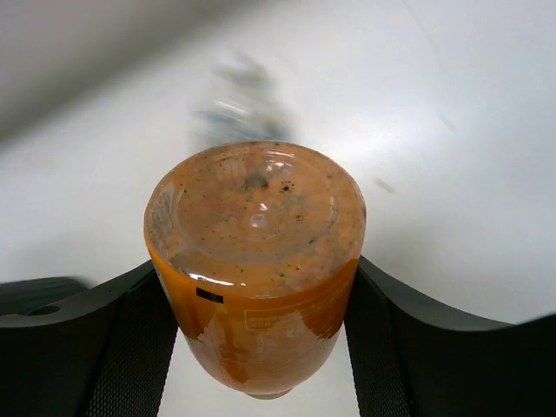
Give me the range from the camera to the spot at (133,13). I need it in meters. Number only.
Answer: 0.364
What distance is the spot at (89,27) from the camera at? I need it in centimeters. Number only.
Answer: 36.8
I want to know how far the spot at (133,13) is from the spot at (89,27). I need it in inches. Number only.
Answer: 2.0
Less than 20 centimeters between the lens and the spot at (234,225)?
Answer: Yes.
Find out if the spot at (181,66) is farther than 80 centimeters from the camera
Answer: No.
